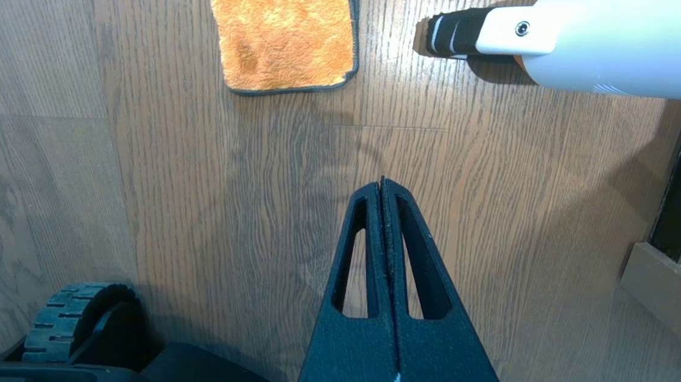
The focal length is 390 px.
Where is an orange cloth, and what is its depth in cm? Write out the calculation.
Position in the image: (283, 26)
Edge pixels: (219, 40), (353, 40)
Size in the image = 353 - 219 = 134 px
Physical size ~ 13.7 cm
Depth = focal length * physical size / size in the image = 390 * 13.7 / 134 = 39.9 cm
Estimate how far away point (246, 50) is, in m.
0.398
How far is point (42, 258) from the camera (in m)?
0.505
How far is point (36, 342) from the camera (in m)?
0.398
